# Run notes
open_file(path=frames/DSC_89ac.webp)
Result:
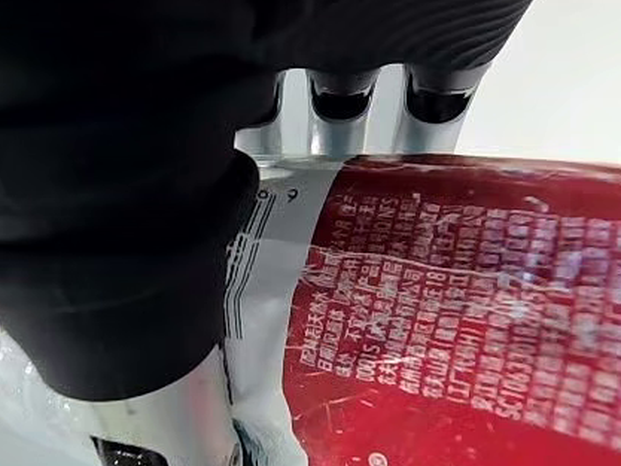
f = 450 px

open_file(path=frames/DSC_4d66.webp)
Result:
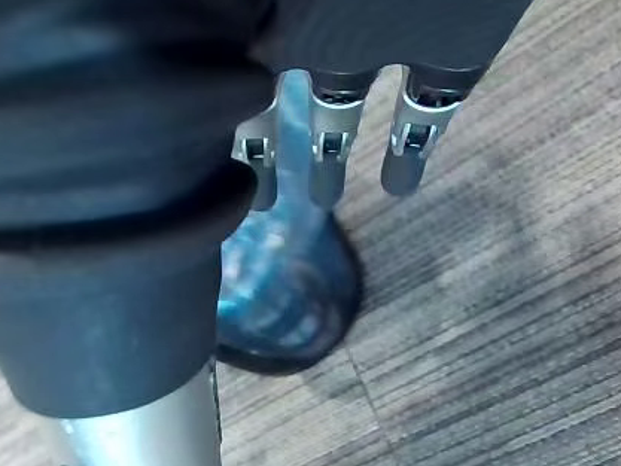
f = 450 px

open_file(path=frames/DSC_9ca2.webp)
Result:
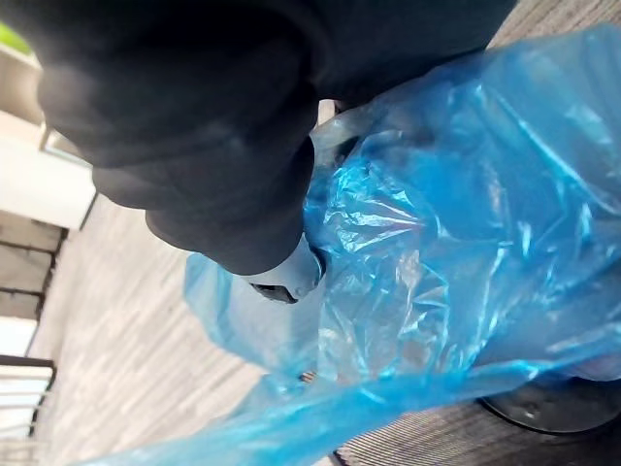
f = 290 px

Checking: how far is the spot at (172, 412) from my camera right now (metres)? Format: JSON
{"result_m": 0.988}

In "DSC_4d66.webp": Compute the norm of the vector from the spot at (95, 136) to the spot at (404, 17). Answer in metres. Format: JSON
{"result_m": 0.056}

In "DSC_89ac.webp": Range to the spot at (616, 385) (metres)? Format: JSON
{"result_m": 0.066}

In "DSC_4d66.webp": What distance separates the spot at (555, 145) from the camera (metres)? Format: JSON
{"result_m": 0.429}

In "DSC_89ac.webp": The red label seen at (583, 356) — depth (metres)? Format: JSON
{"result_m": 0.069}

